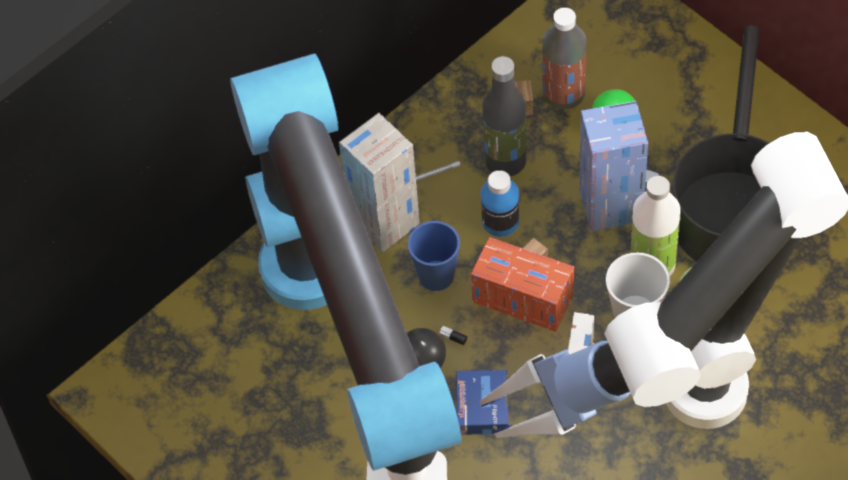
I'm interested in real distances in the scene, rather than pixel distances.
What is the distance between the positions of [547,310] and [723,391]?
0.262m

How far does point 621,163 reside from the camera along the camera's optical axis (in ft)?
10.706

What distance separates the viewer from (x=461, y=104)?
11.549 feet

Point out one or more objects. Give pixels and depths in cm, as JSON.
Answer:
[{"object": "box", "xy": [471, 404], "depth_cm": 323.4}]

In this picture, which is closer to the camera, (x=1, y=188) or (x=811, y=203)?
(x=811, y=203)

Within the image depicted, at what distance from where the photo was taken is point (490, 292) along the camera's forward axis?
3.302 metres

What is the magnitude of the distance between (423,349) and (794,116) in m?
0.669

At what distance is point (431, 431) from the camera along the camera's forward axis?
2770 mm

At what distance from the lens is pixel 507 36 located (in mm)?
3580

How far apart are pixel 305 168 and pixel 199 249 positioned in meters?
0.814

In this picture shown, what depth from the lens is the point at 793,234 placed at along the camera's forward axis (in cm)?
287.0

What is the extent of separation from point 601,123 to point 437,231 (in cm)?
27.3

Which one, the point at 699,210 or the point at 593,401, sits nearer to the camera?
the point at 593,401

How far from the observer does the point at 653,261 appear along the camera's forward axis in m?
3.268

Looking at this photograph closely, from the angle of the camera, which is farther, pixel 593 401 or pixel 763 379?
pixel 763 379

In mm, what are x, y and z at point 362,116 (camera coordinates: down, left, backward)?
(-193, 96, -3788)

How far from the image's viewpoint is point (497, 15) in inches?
153.87

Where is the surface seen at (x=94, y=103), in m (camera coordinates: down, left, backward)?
(-0.181, 0.436, -3.213)
